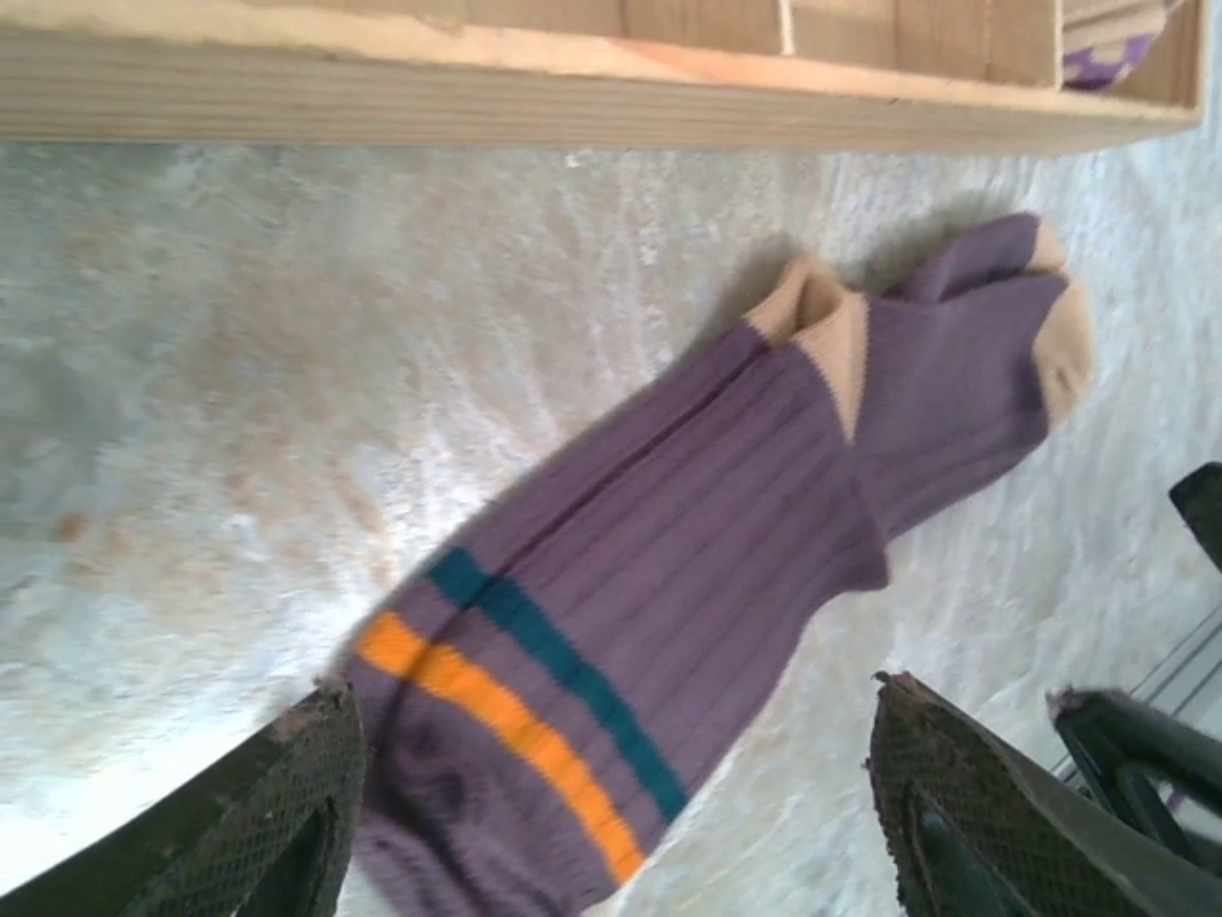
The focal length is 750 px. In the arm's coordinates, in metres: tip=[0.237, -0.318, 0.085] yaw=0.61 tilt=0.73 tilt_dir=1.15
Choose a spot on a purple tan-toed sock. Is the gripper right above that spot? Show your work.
Purple tan-toed sock: pixel (575, 677)
Going straight down, the gripper lands at: (391, 583)
Error right in the picture ≈ 0.039 m
Error up in the picture ≈ -0.027 m
Picture right, in the arm's axes = (cos(yaw), sin(yaw)) = (cos(0.61), sin(0.61)) = (0.820, 0.573)
Picture up, in the arm's axes = (-sin(yaw), cos(yaw)) = (-0.573, 0.820)
Move = error right × picture right + error up × picture up = 0.039 × (0.820, 0.573) + (-0.027) × (-0.573, 0.820) = (0.047, 0.000) m
Target = tip + move = (0.237, -0.318) + (0.047, 0.000) = (0.284, -0.318) m
Length of the move = √(0.047² + 0.000²) = 0.047 m
Lined up (within 0.02 m)? 0.047 ≥ 0.02, so no
